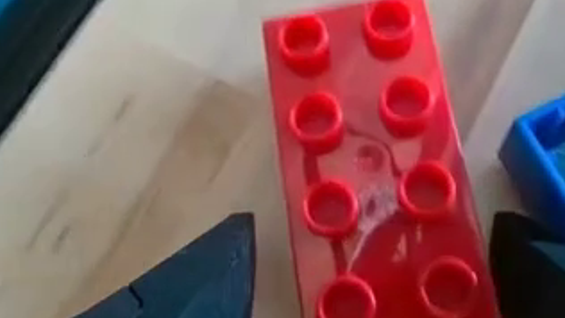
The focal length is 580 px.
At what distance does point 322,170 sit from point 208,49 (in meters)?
0.05

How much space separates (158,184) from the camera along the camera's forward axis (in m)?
0.13

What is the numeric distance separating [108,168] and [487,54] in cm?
8.6

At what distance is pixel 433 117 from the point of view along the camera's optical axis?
0.322 ft

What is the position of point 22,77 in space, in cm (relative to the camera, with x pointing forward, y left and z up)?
(14.2, 6.2, 2.0)

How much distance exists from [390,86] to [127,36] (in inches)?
2.81

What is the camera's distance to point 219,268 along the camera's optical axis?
8.2 cm

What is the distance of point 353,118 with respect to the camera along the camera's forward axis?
10.1 centimetres

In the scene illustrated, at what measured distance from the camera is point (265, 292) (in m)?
0.12

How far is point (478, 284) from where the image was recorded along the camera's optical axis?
0.291 ft

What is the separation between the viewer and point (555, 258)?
8.1 centimetres

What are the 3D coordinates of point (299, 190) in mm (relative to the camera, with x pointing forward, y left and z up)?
(99, -3, -5)

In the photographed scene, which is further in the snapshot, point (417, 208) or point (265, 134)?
point (265, 134)

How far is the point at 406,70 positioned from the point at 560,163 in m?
0.03

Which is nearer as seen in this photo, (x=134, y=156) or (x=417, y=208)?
(x=417, y=208)

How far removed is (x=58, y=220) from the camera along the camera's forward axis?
5.11 inches

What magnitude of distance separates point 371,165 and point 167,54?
62mm

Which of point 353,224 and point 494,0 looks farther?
point 494,0

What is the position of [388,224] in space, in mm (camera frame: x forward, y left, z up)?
(94, -18, -11)

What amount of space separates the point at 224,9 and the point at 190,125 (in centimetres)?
3.0

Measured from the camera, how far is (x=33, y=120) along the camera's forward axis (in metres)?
0.14
